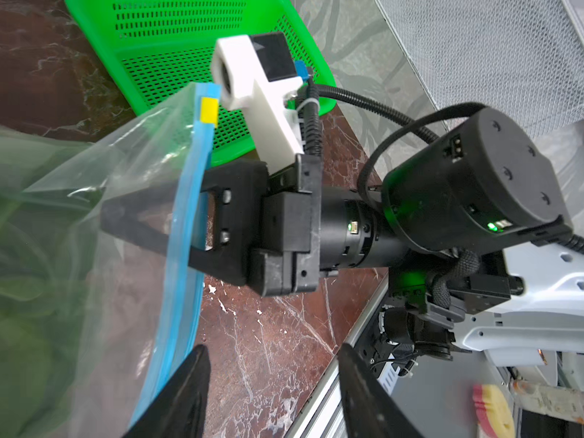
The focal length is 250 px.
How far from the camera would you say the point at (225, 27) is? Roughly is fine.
around 18 inches
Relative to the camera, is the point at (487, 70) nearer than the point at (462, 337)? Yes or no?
no
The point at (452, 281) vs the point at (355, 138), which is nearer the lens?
the point at (452, 281)
